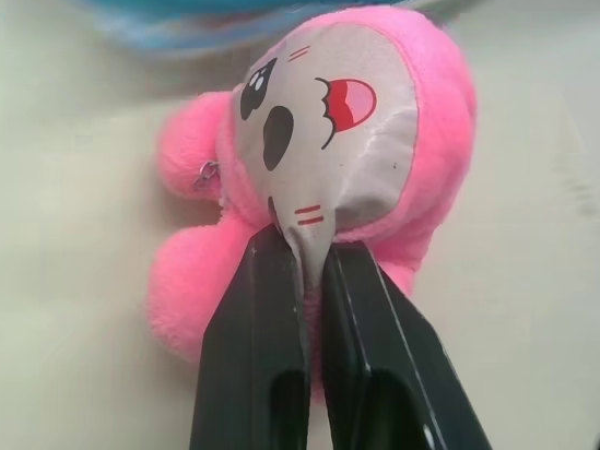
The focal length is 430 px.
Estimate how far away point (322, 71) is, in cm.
9.3
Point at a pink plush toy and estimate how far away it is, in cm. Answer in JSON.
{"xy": [341, 142], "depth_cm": 8.3}
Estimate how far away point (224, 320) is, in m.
0.063
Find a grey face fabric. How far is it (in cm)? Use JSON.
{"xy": [327, 109], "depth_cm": 8.8}
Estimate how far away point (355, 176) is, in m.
0.079
